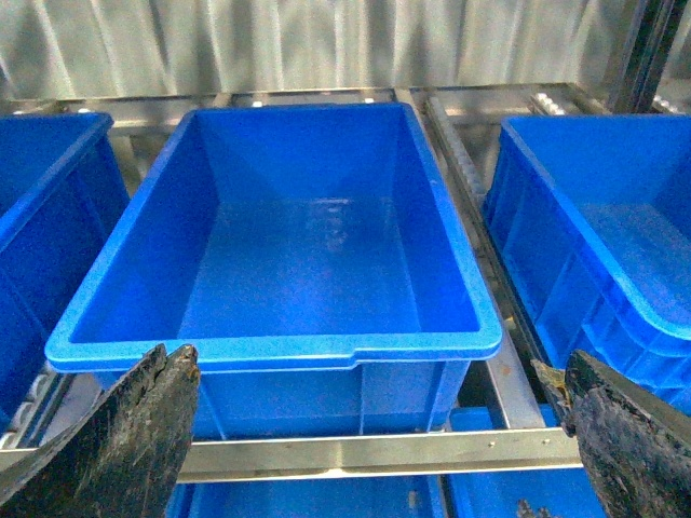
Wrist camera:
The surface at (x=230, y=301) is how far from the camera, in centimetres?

58.3cm

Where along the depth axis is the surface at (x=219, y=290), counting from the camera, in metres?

0.600m

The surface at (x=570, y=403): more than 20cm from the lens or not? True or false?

false

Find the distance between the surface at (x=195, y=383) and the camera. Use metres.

0.100m

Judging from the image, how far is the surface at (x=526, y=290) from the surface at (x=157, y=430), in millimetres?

535mm

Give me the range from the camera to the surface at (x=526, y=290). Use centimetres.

54.7cm

